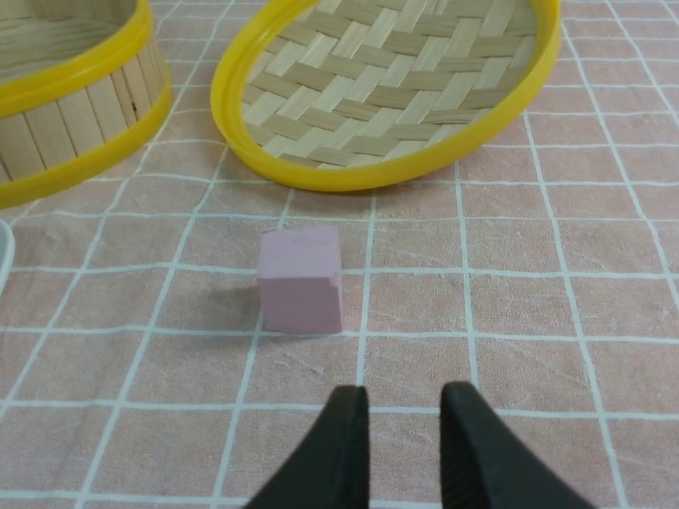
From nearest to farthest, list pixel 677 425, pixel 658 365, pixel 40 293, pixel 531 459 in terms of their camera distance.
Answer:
pixel 531 459, pixel 677 425, pixel 658 365, pixel 40 293

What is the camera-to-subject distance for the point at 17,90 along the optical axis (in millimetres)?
348

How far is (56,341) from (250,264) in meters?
0.095

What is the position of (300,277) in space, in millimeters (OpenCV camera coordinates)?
(-16, 10, 270)

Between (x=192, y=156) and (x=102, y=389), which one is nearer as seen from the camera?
(x=102, y=389)

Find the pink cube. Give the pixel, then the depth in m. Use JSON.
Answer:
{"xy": [300, 279], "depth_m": 0.270}

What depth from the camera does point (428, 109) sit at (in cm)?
38.3

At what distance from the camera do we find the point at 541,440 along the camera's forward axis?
24.2 cm

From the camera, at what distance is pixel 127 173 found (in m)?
0.398

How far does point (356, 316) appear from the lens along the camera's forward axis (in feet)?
0.978

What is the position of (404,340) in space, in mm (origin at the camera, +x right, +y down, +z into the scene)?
(29, 39, 286)

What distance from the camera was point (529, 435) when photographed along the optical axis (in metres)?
0.245

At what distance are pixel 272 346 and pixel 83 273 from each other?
0.373 ft

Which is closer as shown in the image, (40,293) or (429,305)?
(429,305)

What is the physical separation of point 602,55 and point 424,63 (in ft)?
0.544

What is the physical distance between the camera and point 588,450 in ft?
0.781

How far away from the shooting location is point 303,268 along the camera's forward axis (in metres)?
0.273

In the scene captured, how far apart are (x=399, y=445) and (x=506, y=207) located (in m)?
0.161
